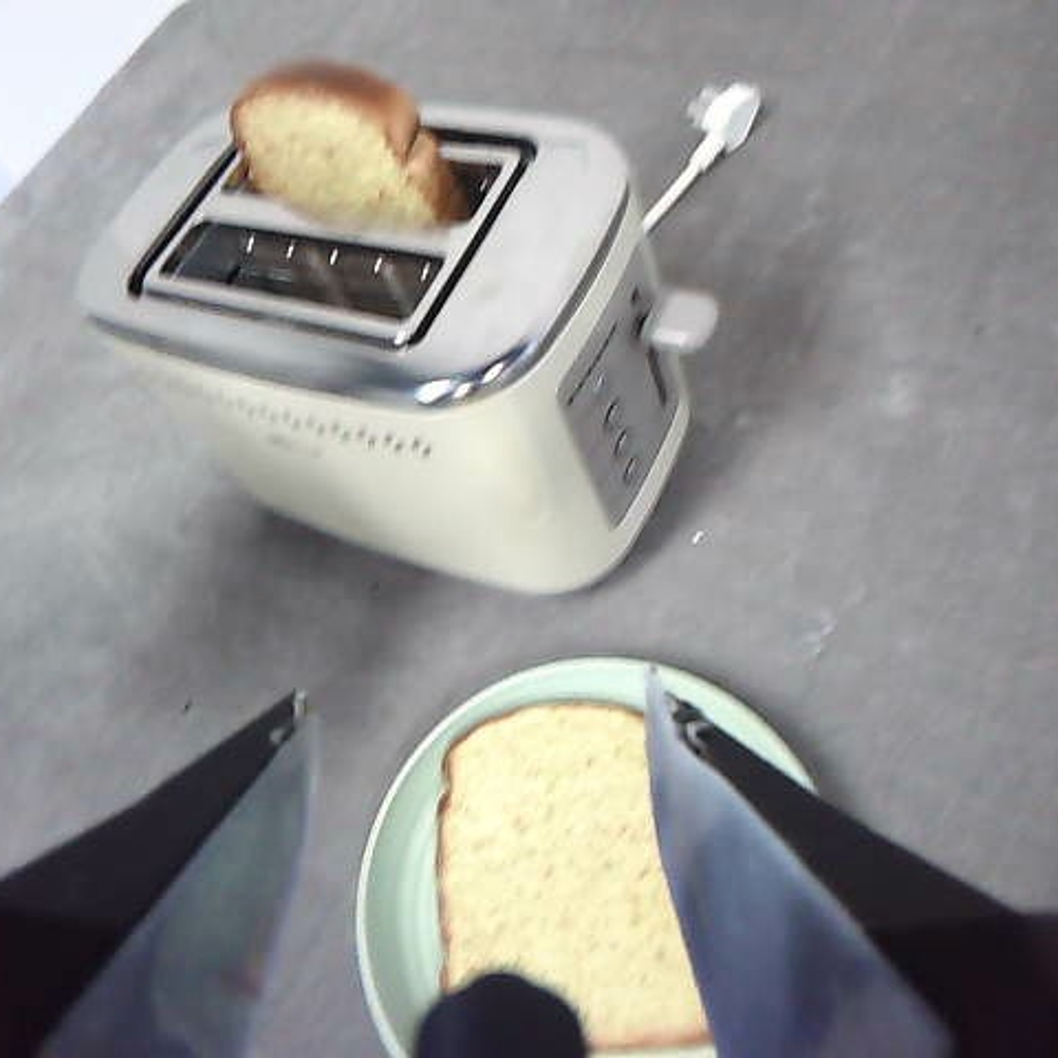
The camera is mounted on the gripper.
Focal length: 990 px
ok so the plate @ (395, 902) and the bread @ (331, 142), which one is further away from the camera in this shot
bread

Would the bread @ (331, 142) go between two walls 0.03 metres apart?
Nope

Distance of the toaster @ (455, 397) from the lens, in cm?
36.2

